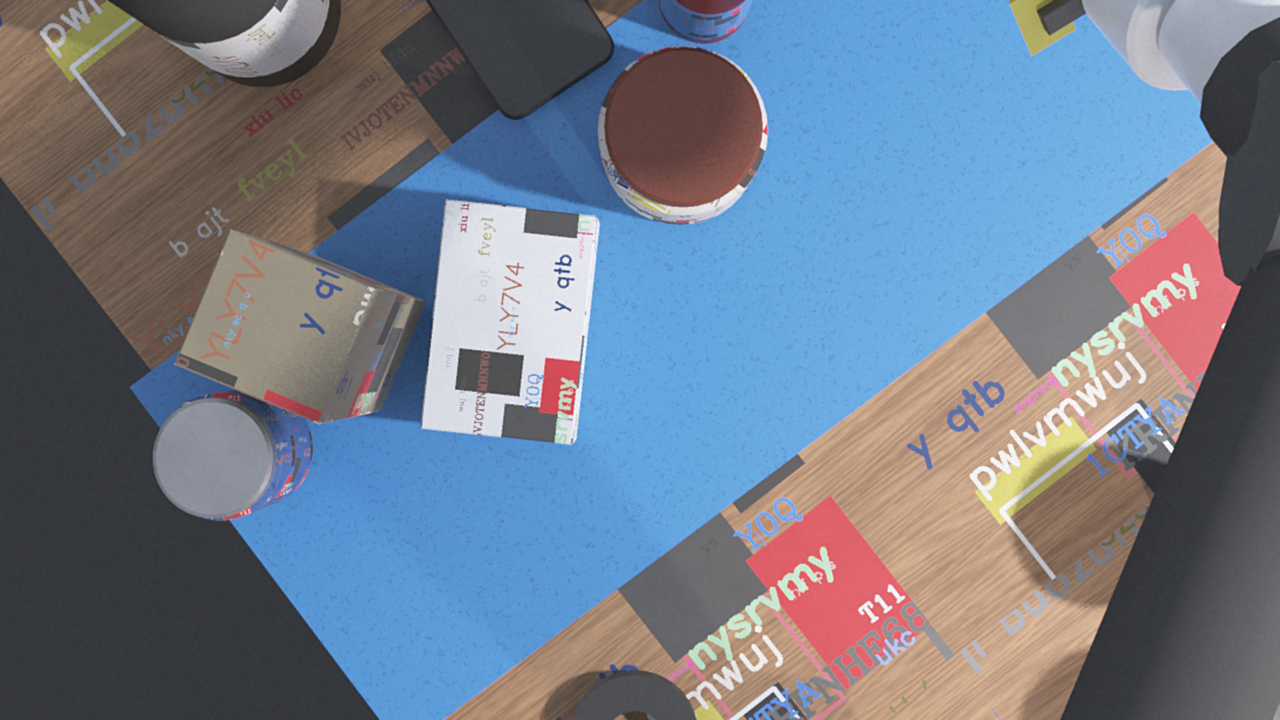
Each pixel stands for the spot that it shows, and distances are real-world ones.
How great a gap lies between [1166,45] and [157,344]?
1.926 ft

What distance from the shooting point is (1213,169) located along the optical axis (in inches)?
43.25

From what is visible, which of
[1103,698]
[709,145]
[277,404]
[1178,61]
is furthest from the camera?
[709,145]

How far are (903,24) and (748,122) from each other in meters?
0.152

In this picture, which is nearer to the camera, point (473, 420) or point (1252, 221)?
point (1252, 221)

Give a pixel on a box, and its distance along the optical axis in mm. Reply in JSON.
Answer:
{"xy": [510, 322], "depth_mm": 1031}

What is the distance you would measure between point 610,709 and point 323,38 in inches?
15.67

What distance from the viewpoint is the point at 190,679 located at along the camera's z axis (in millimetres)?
1957

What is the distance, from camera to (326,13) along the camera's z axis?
1055 mm

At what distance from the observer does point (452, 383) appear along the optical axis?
3.382 ft

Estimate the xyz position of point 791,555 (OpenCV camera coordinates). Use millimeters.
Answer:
(84, 109, 1099)

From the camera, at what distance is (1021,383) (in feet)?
3.606

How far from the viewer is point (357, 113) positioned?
1099 mm

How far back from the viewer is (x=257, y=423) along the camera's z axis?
98.6 cm

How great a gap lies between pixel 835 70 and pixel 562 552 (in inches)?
12.14

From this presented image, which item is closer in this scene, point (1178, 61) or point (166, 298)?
point (1178, 61)

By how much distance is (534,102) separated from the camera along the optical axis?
108.9 centimetres

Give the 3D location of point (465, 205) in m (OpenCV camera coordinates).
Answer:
(-0.091, -0.081, 1.030)
